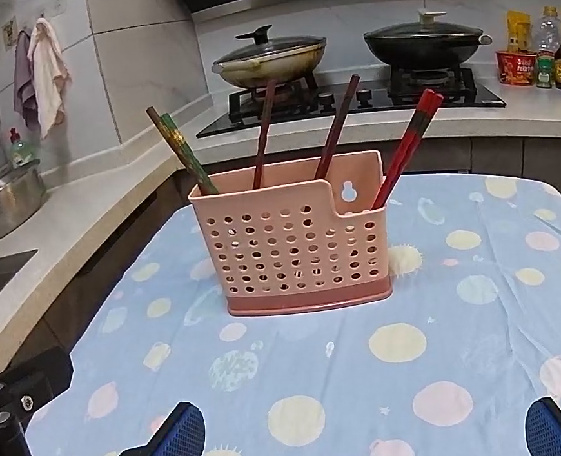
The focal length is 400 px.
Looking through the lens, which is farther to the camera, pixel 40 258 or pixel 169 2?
pixel 169 2

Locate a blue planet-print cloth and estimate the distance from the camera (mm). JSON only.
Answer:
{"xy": [429, 378], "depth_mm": 301}

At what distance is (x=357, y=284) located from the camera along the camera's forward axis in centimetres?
40.5

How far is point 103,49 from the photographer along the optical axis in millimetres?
861

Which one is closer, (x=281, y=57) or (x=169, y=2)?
(x=281, y=57)

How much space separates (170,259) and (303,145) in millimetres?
399

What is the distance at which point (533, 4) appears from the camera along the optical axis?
99.7cm

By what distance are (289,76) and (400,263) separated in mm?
737

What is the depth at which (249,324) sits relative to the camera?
1.372ft

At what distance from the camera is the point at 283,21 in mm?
1254

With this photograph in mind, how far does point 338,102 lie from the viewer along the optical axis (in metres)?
0.984

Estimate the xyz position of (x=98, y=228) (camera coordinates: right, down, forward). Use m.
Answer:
(-0.328, -0.011, 0.665)

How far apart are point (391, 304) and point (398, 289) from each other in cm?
2.4

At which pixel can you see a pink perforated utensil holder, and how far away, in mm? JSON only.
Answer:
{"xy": [300, 252], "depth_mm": 386}

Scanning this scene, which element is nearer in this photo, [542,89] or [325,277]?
[325,277]

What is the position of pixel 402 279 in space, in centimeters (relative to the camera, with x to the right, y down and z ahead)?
(13.5, 5.6, 42.8)

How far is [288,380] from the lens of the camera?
0.340 meters

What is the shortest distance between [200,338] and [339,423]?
0.189 metres

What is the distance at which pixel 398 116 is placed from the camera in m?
0.808
